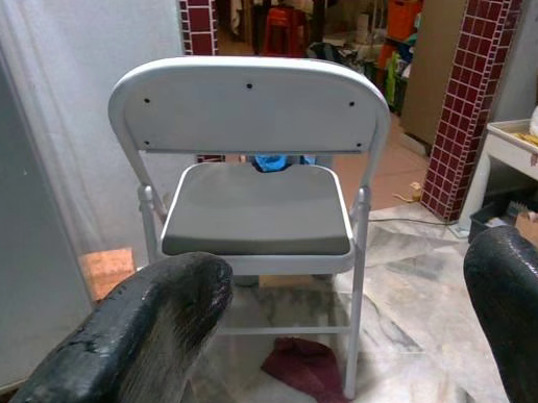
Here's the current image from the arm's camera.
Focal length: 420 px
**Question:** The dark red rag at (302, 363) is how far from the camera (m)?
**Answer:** about 1.038 m

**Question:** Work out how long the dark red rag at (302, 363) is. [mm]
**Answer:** about 205 mm

